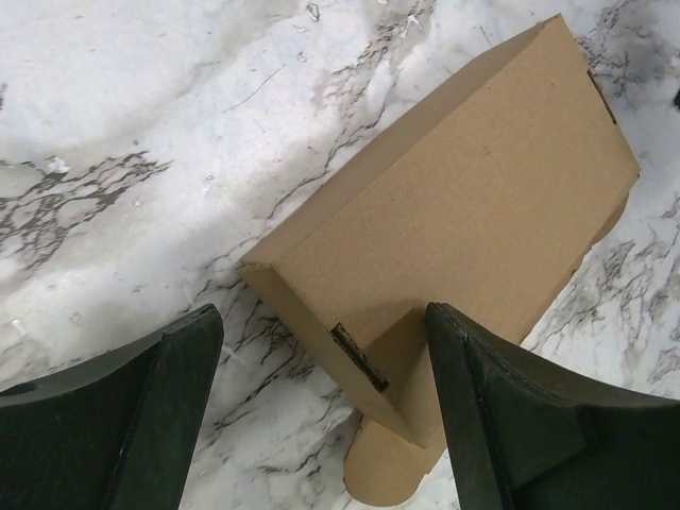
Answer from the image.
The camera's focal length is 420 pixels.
1. Taking depth into account, what's the distance between the spot at (462, 465) and the spot at (291, 400), in mm? A rough figure will do.
Approximately 94 millimetres.
2. Tell me how far it is between the spot at (138, 281) and the spot at (74, 301). [mm] A rough figure will do.
Approximately 23 millimetres.
3. What's the extra depth of the spot at (645, 383) beyond the spot at (74, 301), in mm? A rough figure will do.
Approximately 141 millimetres.
4. Report the depth value at the spot at (138, 281). [mm] A rough figure will do.
Approximately 162 millimetres.
